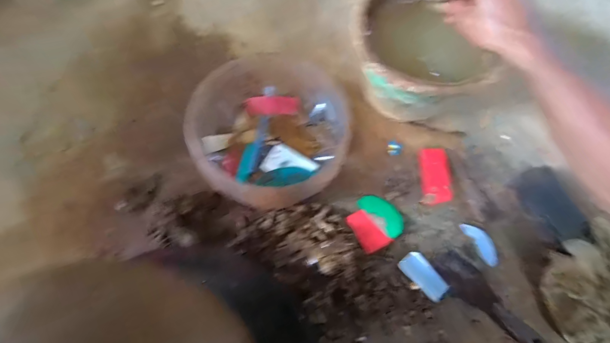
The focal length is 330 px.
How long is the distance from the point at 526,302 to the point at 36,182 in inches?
30.99

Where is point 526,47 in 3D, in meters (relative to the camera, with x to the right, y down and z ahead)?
(0.236, -0.133, 0.347)

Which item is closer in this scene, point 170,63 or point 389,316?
point 389,316

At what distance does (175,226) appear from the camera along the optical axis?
51.2cm

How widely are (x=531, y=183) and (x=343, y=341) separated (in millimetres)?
416

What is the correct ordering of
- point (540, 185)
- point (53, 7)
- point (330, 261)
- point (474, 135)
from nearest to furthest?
point (330, 261) → point (540, 185) → point (474, 135) → point (53, 7)

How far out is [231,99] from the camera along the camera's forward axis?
0.58 metres

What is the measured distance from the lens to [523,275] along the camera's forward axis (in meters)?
0.53

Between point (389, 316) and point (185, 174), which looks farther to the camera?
point (185, 174)

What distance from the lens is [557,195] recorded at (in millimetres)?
542

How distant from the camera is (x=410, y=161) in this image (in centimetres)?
60.1

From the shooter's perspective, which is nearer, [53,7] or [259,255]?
[259,255]

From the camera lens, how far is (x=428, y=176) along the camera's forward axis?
0.59 metres

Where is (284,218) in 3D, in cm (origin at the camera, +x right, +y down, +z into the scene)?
(-3.4, 7.8, 53.8)

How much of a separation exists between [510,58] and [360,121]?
0.30 m

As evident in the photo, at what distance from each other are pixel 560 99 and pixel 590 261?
11.95 inches

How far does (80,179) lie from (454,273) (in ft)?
2.06

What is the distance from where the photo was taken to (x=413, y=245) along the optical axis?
542 millimetres

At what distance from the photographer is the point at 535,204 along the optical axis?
56.2 centimetres

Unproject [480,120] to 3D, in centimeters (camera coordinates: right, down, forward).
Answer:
(34.4, -9.9, 63.8)

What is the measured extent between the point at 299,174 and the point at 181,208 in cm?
20.0

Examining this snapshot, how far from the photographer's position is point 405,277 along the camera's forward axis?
517 mm

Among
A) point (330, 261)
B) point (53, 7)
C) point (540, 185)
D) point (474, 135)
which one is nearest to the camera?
point (330, 261)
